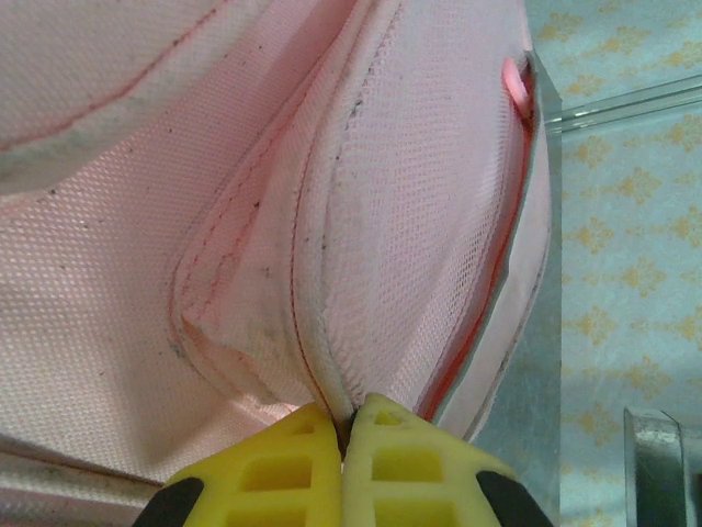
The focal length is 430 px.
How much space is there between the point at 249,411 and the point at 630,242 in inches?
27.67

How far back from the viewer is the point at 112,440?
91mm

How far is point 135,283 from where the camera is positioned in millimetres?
92

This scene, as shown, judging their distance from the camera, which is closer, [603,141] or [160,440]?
[160,440]

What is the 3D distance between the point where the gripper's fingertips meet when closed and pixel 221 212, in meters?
0.058

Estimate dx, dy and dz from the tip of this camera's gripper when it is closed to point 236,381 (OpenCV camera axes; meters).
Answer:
(-0.028, -0.006, 0.014)

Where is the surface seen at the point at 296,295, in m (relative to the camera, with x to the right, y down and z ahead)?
(-0.009, 0.006, 0.082)

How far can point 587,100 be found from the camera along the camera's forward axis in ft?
2.271

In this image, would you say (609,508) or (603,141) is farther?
(603,141)

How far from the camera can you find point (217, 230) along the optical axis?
10.4cm

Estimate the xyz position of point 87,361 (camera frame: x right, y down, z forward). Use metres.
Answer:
(-0.052, 0.019, 0.086)

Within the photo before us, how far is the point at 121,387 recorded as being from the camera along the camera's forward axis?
9.1 cm

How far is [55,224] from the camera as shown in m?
0.080

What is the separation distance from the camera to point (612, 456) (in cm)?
59.9

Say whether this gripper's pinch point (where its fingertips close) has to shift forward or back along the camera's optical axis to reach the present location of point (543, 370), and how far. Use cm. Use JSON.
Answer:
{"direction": "forward", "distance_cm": 45.6}

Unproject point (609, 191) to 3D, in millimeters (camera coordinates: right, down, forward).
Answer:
(418, -115, 678)

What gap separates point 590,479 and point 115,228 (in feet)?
2.385

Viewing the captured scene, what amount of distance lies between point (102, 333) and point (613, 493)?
720 mm

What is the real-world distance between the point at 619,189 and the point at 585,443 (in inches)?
15.29

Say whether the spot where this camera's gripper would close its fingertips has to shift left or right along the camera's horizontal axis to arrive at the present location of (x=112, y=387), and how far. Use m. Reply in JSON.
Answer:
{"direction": "left", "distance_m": 0.050}

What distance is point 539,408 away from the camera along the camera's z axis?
0.526 m

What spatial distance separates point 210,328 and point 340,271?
0.035 metres

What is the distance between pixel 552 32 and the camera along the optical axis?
0.560 meters

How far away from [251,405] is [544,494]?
55.7 centimetres

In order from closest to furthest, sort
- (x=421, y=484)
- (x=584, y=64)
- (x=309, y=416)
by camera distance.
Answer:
(x=421, y=484)
(x=309, y=416)
(x=584, y=64)

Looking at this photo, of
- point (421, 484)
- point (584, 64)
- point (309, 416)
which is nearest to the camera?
point (421, 484)

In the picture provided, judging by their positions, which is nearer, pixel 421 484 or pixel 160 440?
pixel 421 484
